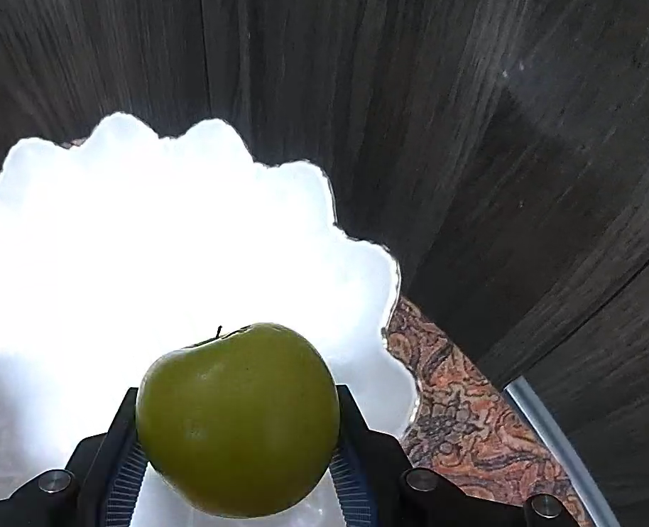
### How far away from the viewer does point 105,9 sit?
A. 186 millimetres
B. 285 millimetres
B

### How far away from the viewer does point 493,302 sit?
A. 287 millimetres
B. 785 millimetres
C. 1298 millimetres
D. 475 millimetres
A

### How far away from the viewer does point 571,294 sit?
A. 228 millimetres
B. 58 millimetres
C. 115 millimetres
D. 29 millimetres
A

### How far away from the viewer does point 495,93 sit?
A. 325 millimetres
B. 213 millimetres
B

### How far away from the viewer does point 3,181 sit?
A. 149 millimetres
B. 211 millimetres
B

